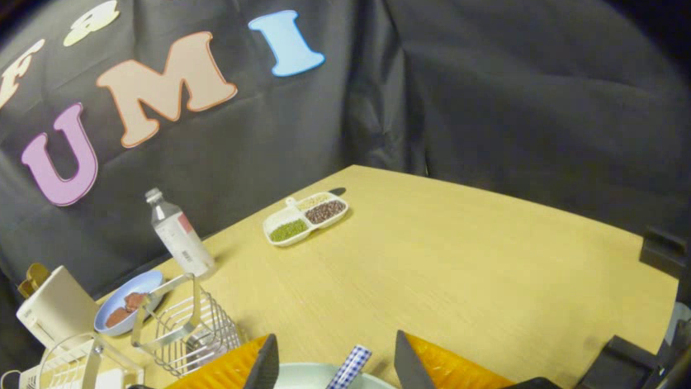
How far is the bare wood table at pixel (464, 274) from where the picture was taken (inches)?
roughly 10.2 in
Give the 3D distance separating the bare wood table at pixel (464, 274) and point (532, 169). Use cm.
roughly 61.2 cm
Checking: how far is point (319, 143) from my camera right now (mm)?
roughly 873 mm
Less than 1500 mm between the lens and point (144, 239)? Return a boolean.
true
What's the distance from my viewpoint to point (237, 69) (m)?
roughly 0.712 m
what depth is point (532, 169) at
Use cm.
roughly 65.9 cm
